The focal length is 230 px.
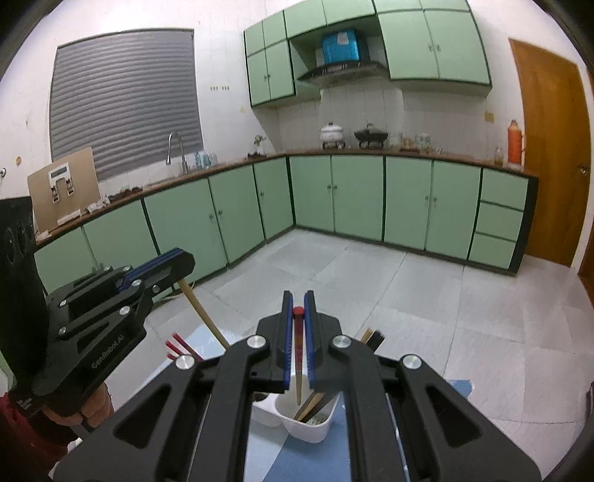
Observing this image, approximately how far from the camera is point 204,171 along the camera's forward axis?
1.458 meters

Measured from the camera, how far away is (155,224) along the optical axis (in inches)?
49.32

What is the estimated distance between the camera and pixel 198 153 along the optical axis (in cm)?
187.9

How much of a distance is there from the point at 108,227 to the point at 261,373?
1464 millimetres

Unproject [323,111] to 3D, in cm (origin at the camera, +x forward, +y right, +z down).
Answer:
(216.8, 27.5, -143.0)

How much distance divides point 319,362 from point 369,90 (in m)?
2.380

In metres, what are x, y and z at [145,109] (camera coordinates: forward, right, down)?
(1.363, -1.300, -1.140)

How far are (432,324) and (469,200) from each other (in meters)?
0.880

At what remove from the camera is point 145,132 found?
1437 mm

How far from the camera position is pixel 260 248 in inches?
81.38

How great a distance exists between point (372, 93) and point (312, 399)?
2.343 meters

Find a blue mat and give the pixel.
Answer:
(297, 464)

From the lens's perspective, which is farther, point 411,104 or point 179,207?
point 411,104

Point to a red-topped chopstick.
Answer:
(298, 356)

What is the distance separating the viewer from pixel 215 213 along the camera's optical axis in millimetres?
1571

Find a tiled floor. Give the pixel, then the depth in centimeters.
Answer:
(408, 289), 130.6 centimeters

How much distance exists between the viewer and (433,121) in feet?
5.044

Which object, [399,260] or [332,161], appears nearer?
[399,260]

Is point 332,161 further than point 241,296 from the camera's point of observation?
Yes

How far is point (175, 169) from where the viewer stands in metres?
1.739
